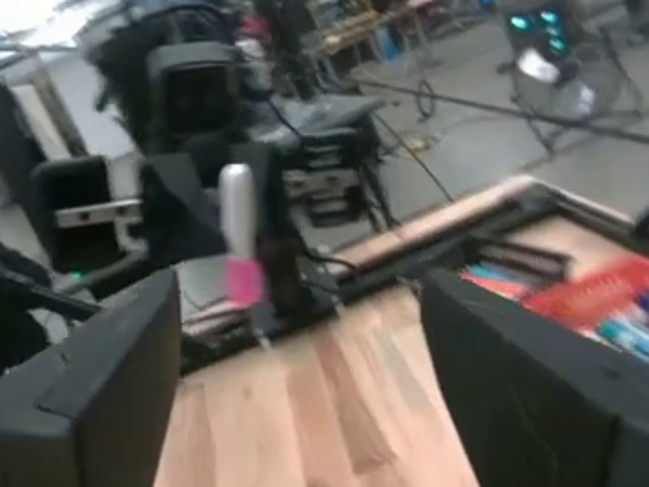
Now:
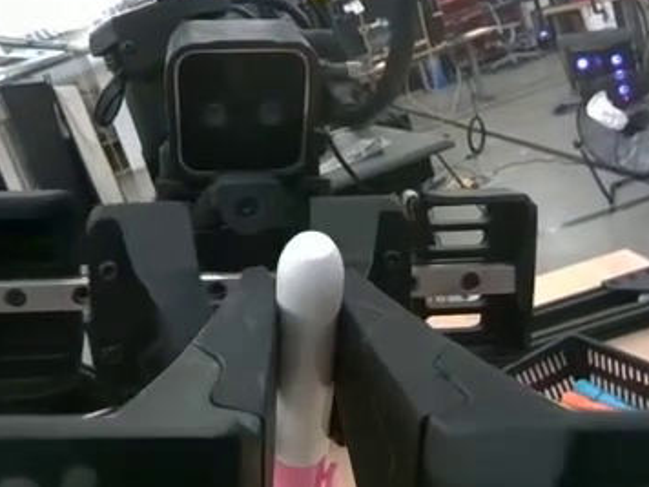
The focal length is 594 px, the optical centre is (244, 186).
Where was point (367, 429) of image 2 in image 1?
on the gripper
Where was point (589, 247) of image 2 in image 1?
hidden
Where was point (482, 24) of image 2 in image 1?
out of view
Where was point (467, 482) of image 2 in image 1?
on the gripper
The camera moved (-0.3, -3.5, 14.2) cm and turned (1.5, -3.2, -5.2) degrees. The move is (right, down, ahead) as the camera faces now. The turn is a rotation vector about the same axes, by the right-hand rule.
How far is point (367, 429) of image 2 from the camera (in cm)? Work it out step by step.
In image 1: it moves with the camera, so can't triangulate
Depth ≈ 8.2 cm
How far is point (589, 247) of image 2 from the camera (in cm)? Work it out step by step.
In image 1: hidden, so can't triangulate
Depth ≈ 249.9 cm
